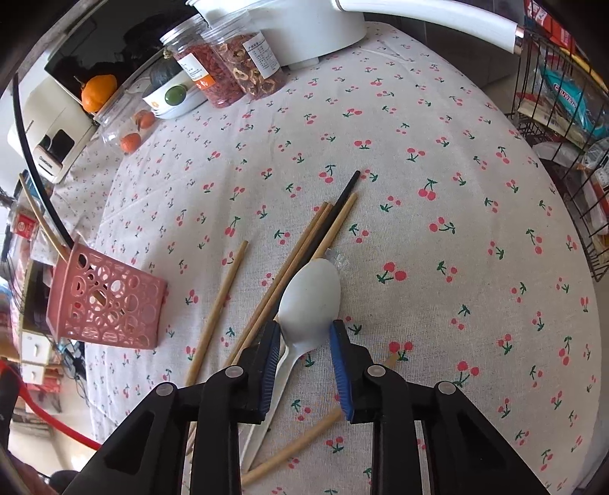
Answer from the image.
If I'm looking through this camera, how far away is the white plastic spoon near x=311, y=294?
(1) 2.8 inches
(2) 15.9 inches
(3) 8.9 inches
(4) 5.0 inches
4

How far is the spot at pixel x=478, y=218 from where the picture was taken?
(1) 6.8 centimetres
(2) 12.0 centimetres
2

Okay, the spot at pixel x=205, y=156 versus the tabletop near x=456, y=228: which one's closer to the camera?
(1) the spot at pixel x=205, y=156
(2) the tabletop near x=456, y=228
2

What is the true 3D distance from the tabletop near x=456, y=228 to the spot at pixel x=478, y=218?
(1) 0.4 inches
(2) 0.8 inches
2

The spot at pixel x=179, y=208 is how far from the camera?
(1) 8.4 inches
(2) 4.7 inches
1

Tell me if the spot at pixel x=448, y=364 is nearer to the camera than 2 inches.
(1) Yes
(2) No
2

